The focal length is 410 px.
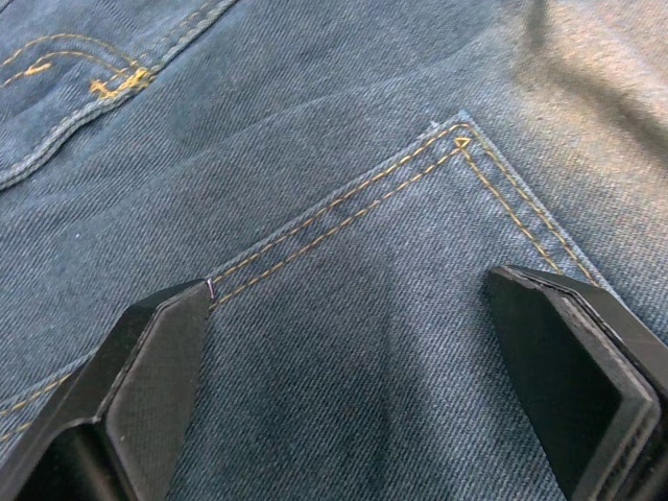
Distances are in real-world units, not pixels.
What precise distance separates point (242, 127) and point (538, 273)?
9.1 cm

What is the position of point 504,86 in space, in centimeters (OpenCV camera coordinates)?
(5.0, -4.5, 11.6)

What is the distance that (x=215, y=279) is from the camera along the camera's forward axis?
0.352ft

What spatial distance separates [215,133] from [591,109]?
108mm

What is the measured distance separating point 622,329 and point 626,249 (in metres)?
0.040

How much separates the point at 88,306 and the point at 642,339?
12.3cm

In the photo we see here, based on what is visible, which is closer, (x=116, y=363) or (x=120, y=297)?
(x=116, y=363)

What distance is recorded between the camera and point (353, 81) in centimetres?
12.5

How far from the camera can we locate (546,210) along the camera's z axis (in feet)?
0.334

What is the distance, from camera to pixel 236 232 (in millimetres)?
111

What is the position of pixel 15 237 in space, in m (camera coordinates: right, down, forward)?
(-0.093, -0.001, 0.119)

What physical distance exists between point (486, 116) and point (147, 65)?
11.3 centimetres

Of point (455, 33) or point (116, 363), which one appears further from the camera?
point (455, 33)

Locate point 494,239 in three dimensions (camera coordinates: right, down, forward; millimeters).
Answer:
(42, -1, 103)

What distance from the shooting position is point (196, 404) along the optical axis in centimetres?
9.5

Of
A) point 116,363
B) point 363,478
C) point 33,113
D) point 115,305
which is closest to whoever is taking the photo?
point 116,363

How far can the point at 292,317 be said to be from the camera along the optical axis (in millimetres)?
101

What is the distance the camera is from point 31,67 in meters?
0.147

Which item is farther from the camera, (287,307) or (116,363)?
(287,307)

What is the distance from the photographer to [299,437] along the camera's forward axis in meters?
0.091

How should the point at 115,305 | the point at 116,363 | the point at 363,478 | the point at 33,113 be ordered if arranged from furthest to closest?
the point at 33,113 > the point at 115,305 > the point at 363,478 > the point at 116,363

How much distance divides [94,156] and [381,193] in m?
0.091

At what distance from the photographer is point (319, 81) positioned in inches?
4.98
